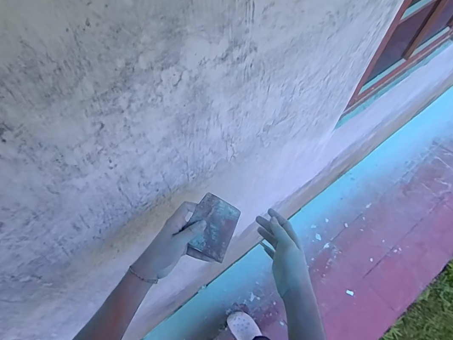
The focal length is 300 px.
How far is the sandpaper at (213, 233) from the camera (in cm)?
54.5
